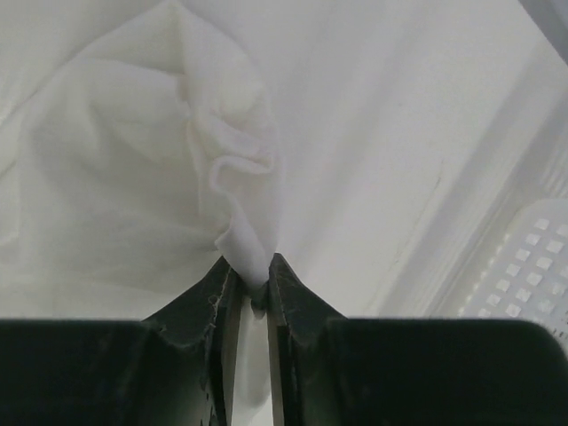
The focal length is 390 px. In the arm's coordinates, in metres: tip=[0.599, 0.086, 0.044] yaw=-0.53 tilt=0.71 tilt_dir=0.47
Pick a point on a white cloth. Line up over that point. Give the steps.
White cloth: pixel (237, 178)
Spot straight below the gripper: (233, 240)
Offset right in the image ≈ -0.001 m
Offset up in the image ≈ 0.030 m
Image right, in the arm's axes = (cos(yaw), sin(yaw)) = (cos(-0.53), sin(-0.53)) = (0.863, -0.506)
Image up, in the arm's axes = (-sin(yaw), cos(yaw)) = (0.506, 0.863)
Move = offset right · image right + offset up · image up = -0.001 · (0.863, -0.506) + 0.030 · (0.506, 0.863) = (0.014, 0.026) m
New position = tip + move = (0.599, 0.086) + (0.014, 0.026) = (0.613, 0.112) m
Distance to move = √(0.014² + 0.026²) = 0.030 m
Lined up already (within 0.02 m)? 0.030 ≥ 0.02, so no
